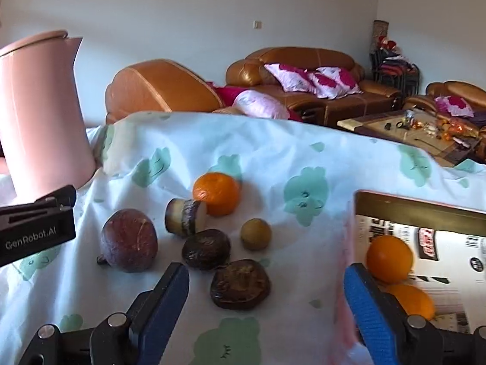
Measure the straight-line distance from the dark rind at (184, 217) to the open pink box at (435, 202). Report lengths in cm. 22.8 centimetres.
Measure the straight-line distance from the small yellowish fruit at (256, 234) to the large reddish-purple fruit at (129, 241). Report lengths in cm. 10.2 centimetres.
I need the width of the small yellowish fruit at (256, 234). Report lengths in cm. 2.7 centimetres.
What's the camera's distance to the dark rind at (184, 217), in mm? 217 millimetres.
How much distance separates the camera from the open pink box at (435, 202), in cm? 21.3 centimetres.
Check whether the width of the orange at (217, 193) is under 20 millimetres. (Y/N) N.
